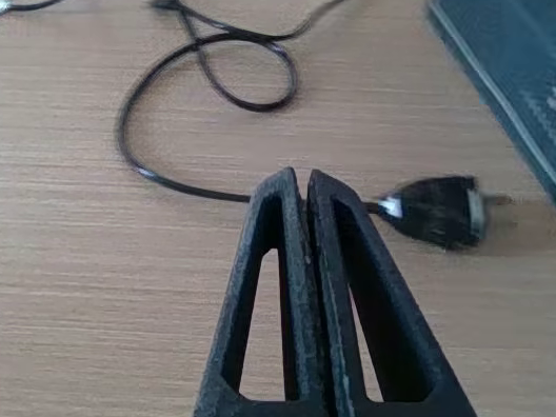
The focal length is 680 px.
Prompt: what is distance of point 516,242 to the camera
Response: 31.2 centimetres, roughly.

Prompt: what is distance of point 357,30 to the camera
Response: 41.9 centimetres, roughly.

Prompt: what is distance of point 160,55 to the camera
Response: 39.3 centimetres, roughly.

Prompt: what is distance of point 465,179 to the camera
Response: 30.4 centimetres, roughly.

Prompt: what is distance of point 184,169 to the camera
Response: 33.0 centimetres, roughly.

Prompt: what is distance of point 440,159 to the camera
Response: 34.5 centimetres, roughly.

